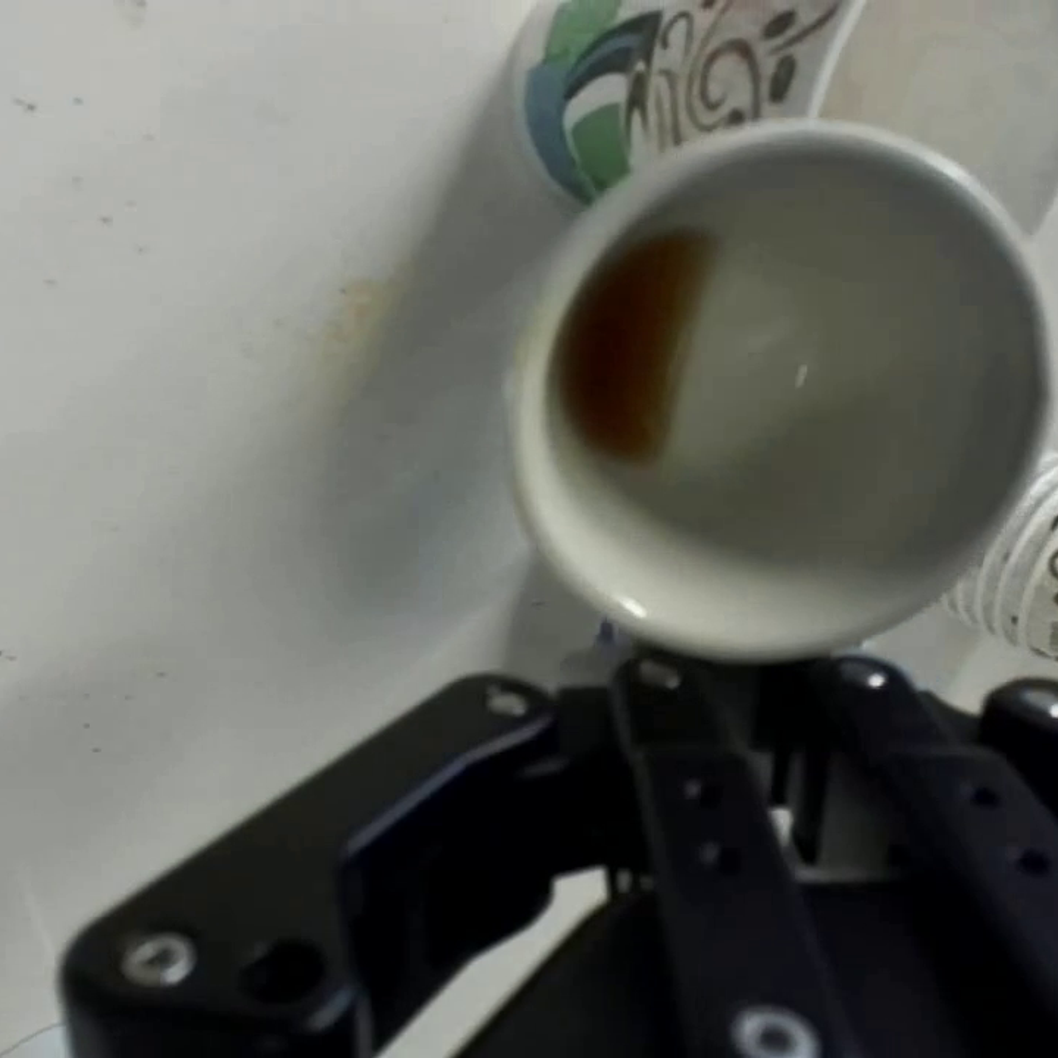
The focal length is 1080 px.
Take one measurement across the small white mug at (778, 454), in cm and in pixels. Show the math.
True size ~ 6.3 cm
Opposite edges: (778, 124), (778, 657)
Size in pixels = 657 - 124 = 533 px
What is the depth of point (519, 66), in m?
0.274
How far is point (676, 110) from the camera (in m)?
0.221
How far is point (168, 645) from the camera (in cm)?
29.0
